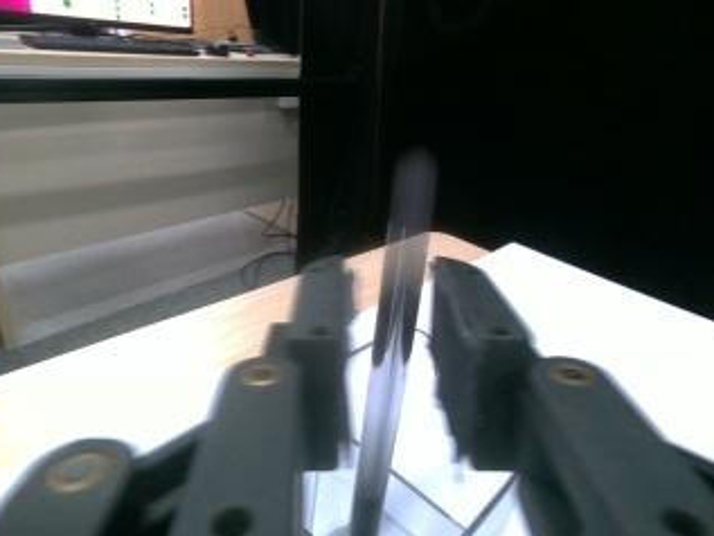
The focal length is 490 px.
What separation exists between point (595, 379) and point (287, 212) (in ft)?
6.443

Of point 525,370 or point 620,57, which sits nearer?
point 525,370

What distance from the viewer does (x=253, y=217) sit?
202.8 cm

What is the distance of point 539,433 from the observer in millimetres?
68

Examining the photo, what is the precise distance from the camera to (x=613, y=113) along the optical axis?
1.056 m

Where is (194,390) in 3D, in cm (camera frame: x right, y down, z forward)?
(-9.6, 7.3, 28.6)

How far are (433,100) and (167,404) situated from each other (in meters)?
1.266

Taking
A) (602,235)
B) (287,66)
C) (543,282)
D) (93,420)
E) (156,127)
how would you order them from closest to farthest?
(93,420)
(543,282)
(602,235)
(156,127)
(287,66)

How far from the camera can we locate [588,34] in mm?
1053

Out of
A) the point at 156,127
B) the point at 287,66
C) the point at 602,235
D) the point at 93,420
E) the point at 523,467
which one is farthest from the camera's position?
the point at 287,66

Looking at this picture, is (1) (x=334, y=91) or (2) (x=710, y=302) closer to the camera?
(2) (x=710, y=302)

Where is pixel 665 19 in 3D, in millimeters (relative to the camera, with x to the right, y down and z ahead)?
(591, -478, 948)

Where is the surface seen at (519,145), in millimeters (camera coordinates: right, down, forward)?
(402, -305, 1225)

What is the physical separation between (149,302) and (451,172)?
1.038 m

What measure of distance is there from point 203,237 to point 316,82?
0.877 metres

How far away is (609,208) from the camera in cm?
111.4

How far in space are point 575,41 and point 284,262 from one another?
4.150 ft

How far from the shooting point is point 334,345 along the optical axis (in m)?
0.079

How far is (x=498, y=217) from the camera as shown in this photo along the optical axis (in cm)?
132.1

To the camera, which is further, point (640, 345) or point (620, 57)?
point (620, 57)

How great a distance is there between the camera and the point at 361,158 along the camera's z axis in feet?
4.595

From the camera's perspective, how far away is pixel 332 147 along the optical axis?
135.0 centimetres
